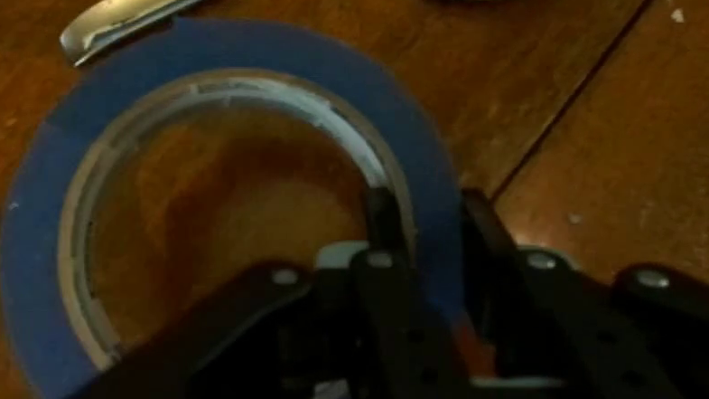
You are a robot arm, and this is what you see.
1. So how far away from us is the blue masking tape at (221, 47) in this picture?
17.4 cm
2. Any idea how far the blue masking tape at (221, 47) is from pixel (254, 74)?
1.2 cm
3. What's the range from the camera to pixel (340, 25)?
24.2 cm
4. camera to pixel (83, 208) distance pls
16.4 cm
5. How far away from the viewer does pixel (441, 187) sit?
16.9 cm
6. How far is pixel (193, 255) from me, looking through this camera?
23.2 cm
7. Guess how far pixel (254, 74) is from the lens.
17.2 cm
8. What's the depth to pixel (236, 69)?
17.2 cm
